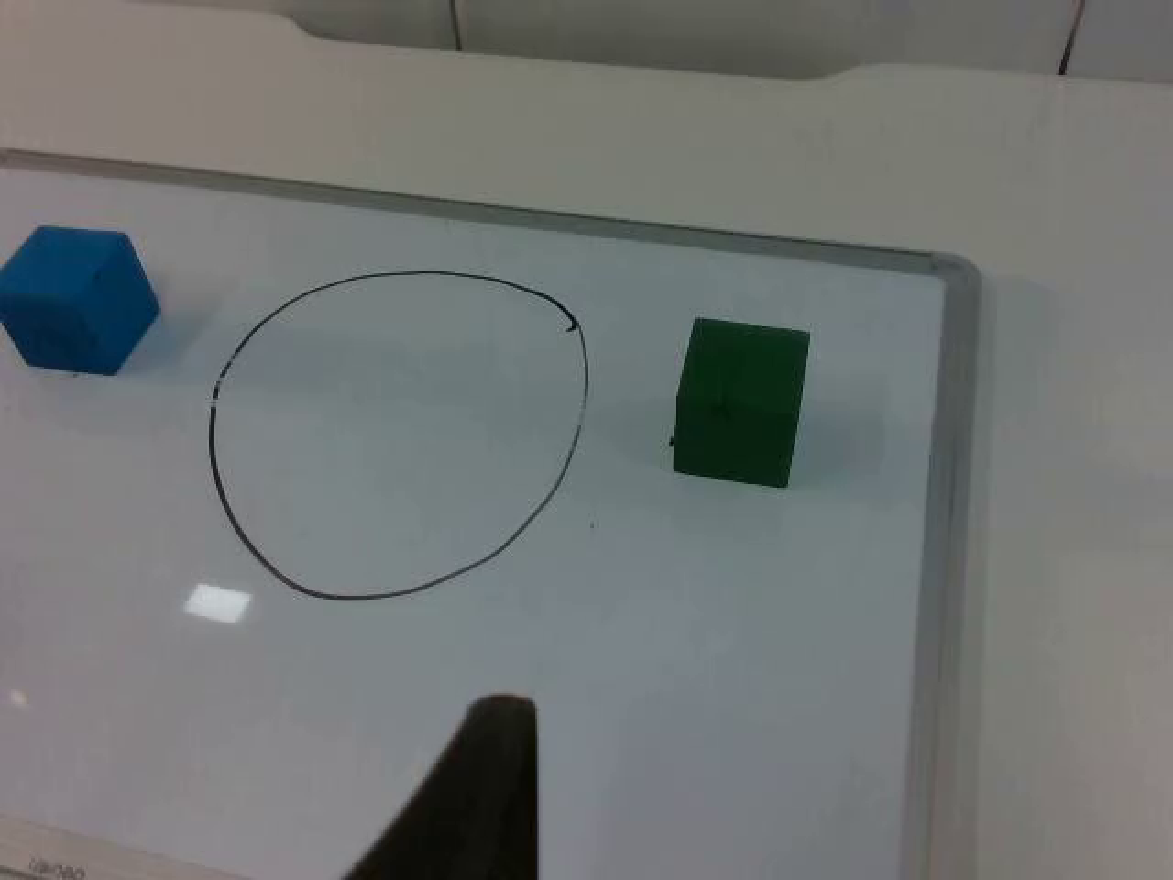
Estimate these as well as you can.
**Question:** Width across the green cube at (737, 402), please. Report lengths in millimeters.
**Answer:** 49 mm

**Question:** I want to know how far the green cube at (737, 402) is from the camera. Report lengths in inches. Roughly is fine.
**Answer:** 18 in

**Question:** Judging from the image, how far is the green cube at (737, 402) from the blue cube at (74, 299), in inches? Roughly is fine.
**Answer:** 12 in

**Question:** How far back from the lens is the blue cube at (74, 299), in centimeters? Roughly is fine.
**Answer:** 51 cm

